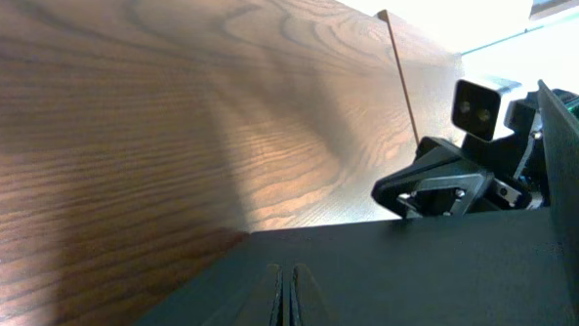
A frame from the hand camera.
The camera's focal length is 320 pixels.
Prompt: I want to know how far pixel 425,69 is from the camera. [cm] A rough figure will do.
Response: 120 cm

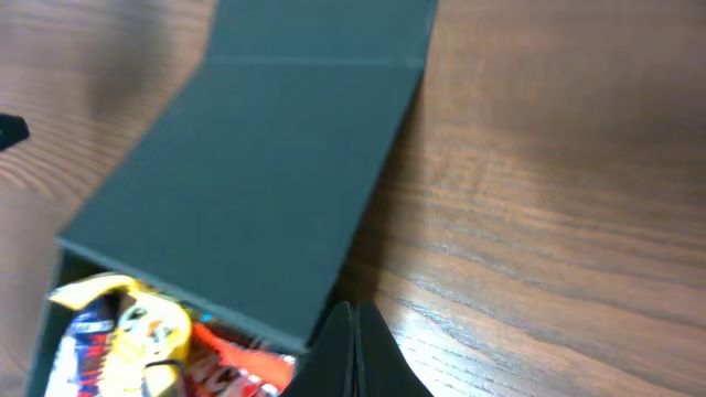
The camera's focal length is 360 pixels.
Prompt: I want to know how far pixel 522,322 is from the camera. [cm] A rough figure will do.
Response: 19 cm

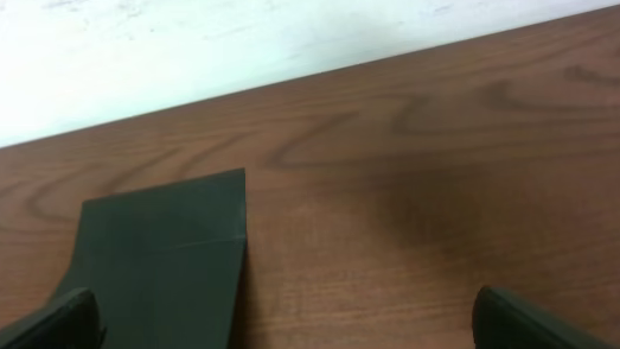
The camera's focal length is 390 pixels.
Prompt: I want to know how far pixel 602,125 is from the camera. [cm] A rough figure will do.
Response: 35 cm

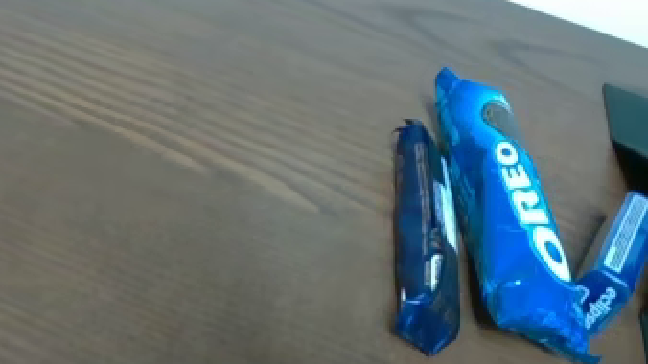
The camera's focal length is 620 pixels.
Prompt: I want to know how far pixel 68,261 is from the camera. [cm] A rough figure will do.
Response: 27 cm

